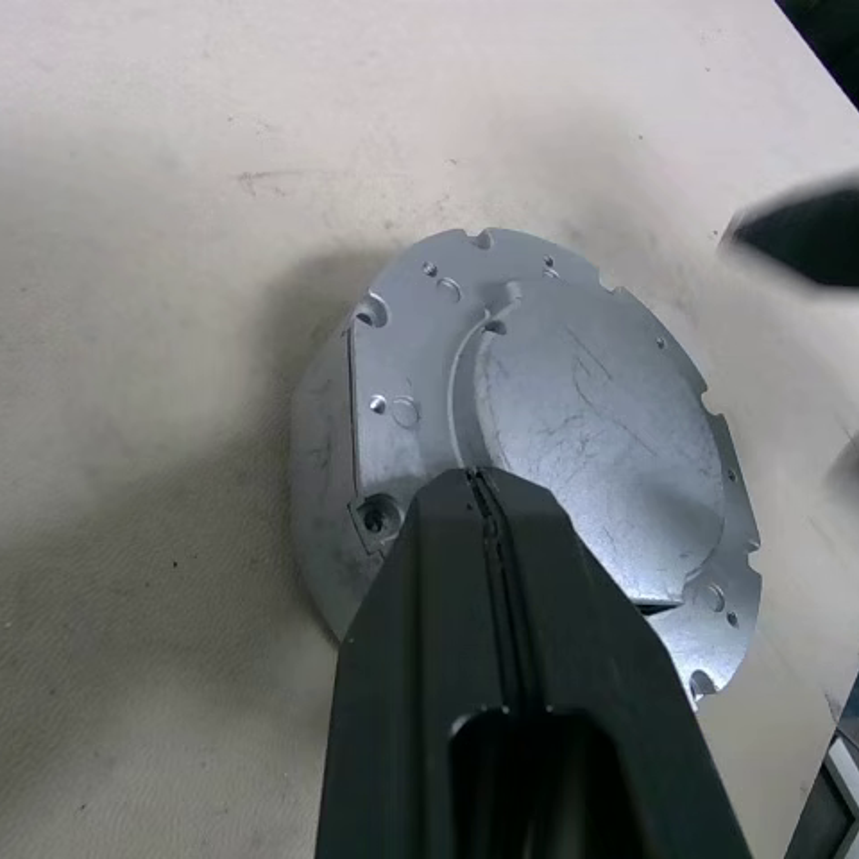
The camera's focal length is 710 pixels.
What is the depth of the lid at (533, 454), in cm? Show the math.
Physical span ≈ 8.8 cm
Endpoints: (292, 413), (747, 491)
Apparent span = √((747 - 292)² + (491 - 413)²) = 462 px
Depth = focal length × physical span / apparent span = 710 × 8.8 / 462 = 13.5 cm
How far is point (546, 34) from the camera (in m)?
0.26
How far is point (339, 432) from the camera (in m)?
0.11
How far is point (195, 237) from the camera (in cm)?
13.8
